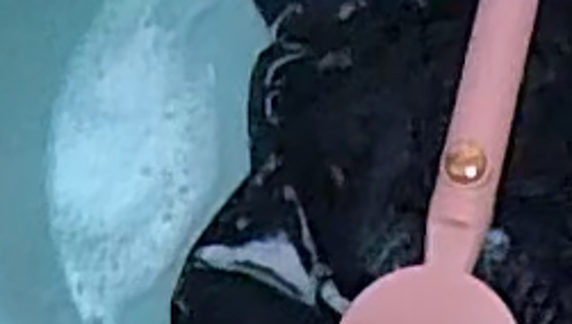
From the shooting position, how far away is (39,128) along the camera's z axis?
2.207 feet

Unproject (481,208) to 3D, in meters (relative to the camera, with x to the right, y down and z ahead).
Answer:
(0.092, 0.022, 0.595)

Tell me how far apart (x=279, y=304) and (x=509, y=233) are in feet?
0.393

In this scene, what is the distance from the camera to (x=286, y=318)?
2.081ft

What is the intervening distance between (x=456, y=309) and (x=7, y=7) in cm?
26.2

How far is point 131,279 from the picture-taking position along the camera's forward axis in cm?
65.7

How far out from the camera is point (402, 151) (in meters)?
0.649

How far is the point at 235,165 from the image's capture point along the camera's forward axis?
68.0 centimetres

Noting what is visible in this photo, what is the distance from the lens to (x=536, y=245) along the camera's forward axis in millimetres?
612

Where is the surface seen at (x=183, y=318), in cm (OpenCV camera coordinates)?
(-5.0, 7.8, 64.7)

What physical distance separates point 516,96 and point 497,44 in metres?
0.028

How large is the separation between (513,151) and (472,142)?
1.47 inches

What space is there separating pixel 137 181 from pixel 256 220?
6.7 cm

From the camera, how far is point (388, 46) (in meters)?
0.686

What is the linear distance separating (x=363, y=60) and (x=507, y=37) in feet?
0.301

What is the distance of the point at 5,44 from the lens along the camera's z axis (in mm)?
640

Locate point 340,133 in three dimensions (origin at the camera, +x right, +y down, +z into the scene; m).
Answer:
(0.029, -0.015, 0.666)

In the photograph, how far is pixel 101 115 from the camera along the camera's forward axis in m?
0.696

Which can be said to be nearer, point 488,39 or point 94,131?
point 488,39
